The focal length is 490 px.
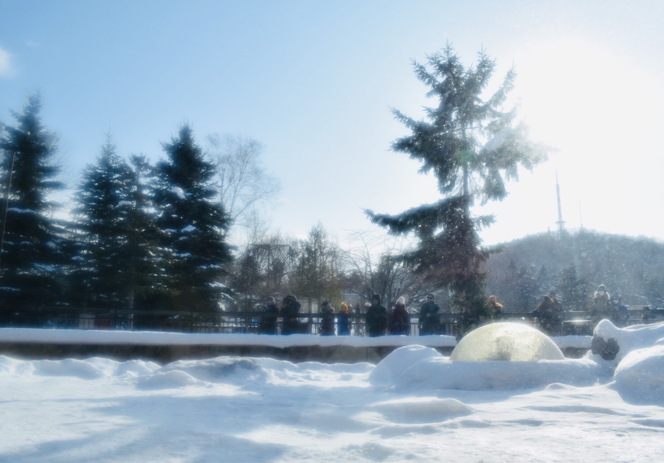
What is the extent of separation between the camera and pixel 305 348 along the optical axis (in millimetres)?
9945

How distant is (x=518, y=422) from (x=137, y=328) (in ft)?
32.1

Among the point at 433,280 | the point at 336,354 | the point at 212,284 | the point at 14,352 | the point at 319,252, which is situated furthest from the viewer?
the point at 319,252

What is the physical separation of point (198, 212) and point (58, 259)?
5698 millimetres

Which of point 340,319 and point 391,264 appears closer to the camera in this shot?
point 340,319

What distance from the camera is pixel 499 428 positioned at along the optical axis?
3686mm

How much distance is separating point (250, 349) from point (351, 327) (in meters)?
4.03

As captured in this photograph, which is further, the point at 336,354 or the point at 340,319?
the point at 340,319

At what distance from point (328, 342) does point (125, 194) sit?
1532cm

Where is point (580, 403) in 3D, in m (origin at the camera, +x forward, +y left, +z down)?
(4.58, -2.30, 1.59)

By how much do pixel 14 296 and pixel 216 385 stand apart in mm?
16274

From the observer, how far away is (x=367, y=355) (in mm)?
10602

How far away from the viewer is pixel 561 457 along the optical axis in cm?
292

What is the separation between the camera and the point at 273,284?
39625 mm

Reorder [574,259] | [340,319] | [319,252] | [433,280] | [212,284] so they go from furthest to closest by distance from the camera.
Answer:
[574,259] > [319,252] > [212,284] > [433,280] > [340,319]

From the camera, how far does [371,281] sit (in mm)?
32688

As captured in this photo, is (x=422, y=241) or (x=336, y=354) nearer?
(x=336, y=354)

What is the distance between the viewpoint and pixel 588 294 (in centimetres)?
4425

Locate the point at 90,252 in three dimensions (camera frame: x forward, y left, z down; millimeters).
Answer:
(19875, 9716, 837)

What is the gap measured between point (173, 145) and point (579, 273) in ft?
146

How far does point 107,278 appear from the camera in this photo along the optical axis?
19328mm

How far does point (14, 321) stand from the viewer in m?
11.5

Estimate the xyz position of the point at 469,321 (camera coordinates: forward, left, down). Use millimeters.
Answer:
(13992, -3889, 2552)
